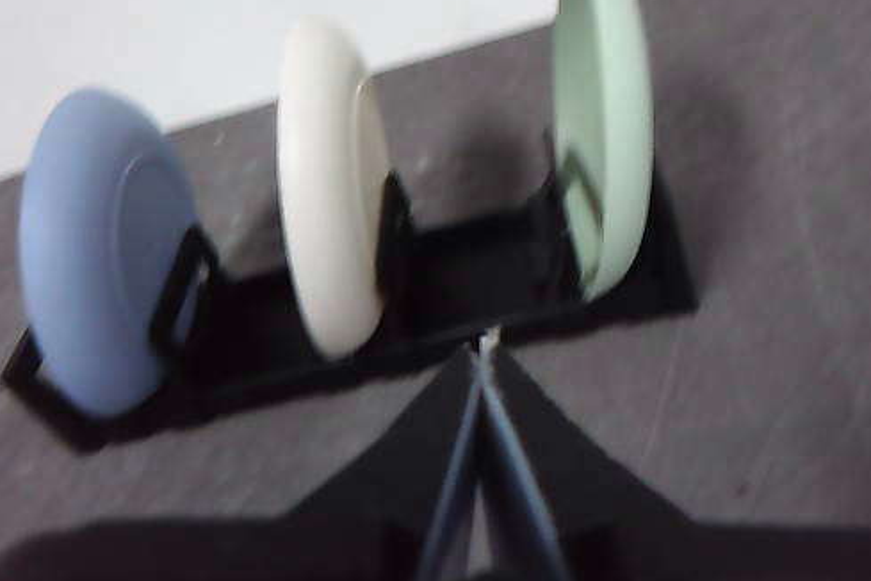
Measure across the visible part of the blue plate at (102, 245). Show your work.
Actual span ≈ 17.6 cm
Edge pixels: (67, 400), (135, 106)
Span in the image = √((135 − 67)² + (400 − 106)²) = 302 px
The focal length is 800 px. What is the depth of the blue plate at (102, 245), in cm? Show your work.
Depth = focal length × actual span / span in the image = 800 × 17.6 / 302 = 46.6 cm
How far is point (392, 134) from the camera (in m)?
0.706
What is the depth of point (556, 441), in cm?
9.6
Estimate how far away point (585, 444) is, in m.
0.096
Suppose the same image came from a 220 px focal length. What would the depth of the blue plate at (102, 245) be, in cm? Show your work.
Depth = focal length × actual span / span in the image = 220 × 17.6 / 302 = 12.8 cm
